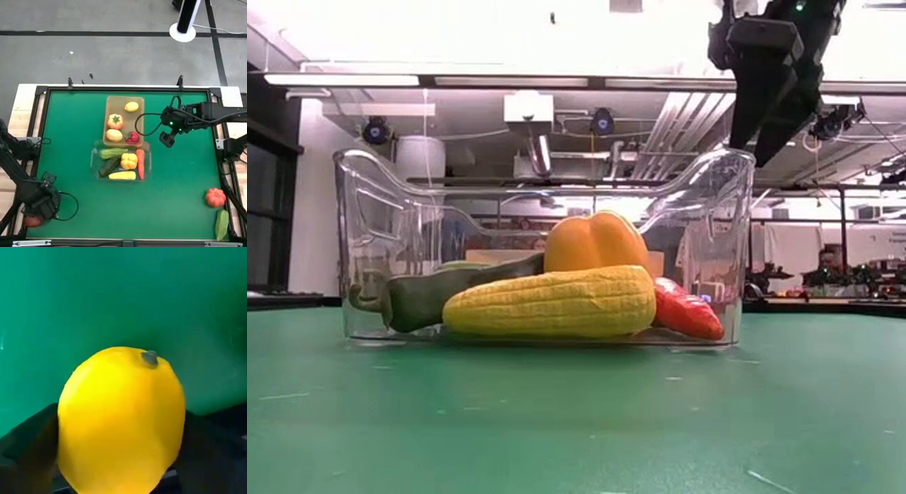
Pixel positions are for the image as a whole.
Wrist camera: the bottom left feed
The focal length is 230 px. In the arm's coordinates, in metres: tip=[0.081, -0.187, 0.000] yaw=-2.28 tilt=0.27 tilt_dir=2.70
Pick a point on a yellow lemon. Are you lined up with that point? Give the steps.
Yellow lemon: at (121, 422)
Spot straight below the gripper: (114, 415)
Gap right in the picture ≈ -0.001 m
Gap up in the picture ≈ 0.019 m (as if seen from straight overhead; perspective puts the point's pixel below the landing spot)
Picture right, in the arm's axes = (cos(yaw), sin(yaw)) = (cos(-2.28), sin(-2.28)) = (-0.651, -0.759)
Picture up, in the arm's axes = (-sin(yaw), cos(yaw)) = (0.759, -0.651)
Move = gap right · picture right + gap up · picture up = -0.001 · (-0.651, -0.759) + 0.019 · (0.759, -0.651) = (0.015, -0.012) m
Goal = tip + move = (0.081, -0.187) + (0.015, -0.012) = (0.096, -0.199) m
Length of the move = √(0.015² + (-0.012)²) = 0.019 m
Lined up (within 0.02 m)? 0.019 < 0.02, so yes
